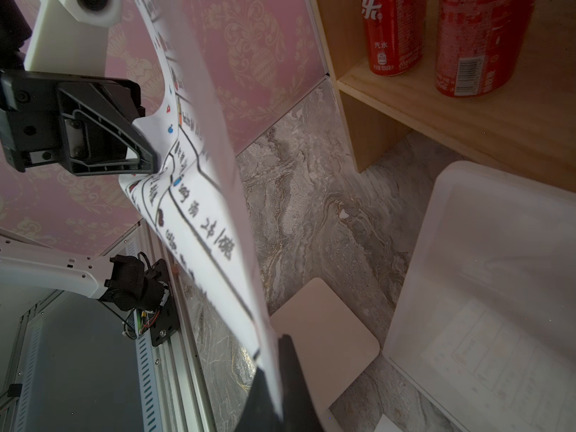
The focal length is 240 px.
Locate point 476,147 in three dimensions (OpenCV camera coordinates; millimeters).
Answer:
(175, -59, 234)

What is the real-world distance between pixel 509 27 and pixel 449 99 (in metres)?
0.072

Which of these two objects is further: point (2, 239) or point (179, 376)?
point (179, 376)

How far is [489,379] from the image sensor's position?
22.1 centimetres

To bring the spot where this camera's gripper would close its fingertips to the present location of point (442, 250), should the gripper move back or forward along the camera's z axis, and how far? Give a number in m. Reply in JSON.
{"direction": "forward", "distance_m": 0.093}

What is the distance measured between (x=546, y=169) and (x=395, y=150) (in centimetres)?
33.5

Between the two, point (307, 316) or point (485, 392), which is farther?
point (307, 316)

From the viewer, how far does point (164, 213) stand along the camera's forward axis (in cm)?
13.8

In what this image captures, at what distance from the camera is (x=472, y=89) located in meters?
0.243

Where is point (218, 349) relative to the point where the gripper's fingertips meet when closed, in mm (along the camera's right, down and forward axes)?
(-130, 192, 370)

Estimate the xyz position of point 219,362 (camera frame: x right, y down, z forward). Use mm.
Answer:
(-131, 257, 455)

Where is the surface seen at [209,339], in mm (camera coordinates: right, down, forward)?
(-159, 231, 483)

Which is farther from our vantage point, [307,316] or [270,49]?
[270,49]

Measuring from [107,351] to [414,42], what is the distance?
2.678ft

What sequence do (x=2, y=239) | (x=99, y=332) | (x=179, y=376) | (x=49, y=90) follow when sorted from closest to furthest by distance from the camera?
(x=49, y=90), (x=2, y=239), (x=179, y=376), (x=99, y=332)

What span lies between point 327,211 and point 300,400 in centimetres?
46.3

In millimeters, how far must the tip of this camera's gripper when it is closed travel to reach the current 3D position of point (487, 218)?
145

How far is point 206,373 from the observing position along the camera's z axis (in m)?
0.454

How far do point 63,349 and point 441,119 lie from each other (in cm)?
95.7

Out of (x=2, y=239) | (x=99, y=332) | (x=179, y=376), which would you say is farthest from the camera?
(x=99, y=332)

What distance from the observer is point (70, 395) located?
55.2 centimetres

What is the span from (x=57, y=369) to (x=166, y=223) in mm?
800

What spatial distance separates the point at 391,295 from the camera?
403 mm

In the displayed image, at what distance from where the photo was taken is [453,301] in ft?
0.676

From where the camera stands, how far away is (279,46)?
0.691 metres

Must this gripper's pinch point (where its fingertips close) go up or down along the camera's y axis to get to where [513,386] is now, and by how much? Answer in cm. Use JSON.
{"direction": "down", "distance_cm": 7.6}

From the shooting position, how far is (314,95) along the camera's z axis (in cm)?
72.2
